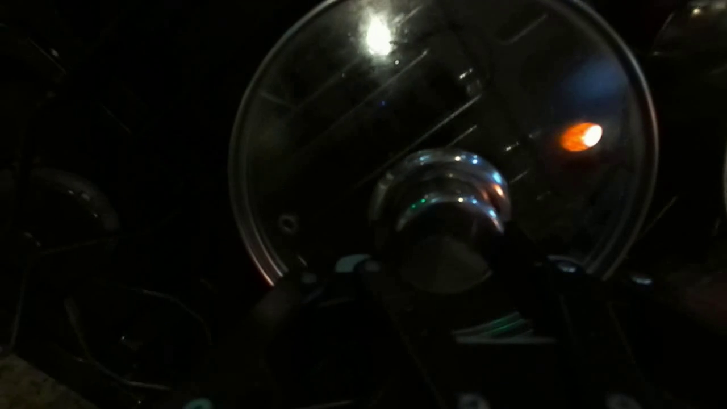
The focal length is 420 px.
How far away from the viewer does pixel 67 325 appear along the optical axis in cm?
36.1

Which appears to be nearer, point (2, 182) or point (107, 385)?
point (2, 182)

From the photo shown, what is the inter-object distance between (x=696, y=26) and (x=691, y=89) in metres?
0.037

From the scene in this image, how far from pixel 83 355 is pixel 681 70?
51.5 centimetres

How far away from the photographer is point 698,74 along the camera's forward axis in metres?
0.254

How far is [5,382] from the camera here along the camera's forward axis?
0.442m

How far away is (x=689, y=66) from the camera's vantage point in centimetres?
25.3

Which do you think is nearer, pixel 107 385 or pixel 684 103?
pixel 684 103

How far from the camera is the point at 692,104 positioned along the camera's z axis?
10.36 inches

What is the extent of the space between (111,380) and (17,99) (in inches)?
10.46

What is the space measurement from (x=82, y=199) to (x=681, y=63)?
0.418m

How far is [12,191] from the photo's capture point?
0.972 ft

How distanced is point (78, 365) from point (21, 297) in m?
0.104

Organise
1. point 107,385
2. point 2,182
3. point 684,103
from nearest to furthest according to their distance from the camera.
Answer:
point 684,103
point 2,182
point 107,385

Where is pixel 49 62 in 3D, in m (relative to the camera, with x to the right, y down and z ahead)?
(-0.209, -0.094, 0.275)

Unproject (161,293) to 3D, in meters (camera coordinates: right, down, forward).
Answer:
(-0.167, 0.071, 0.339)

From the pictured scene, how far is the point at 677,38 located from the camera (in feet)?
0.816

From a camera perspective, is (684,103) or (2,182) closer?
(684,103)

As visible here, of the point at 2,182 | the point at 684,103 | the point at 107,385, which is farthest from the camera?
the point at 107,385

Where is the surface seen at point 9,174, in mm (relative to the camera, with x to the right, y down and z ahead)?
(-258, -23, 301)

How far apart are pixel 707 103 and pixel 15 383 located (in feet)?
2.173

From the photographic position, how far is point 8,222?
0.301m

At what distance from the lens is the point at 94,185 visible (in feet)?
1.029
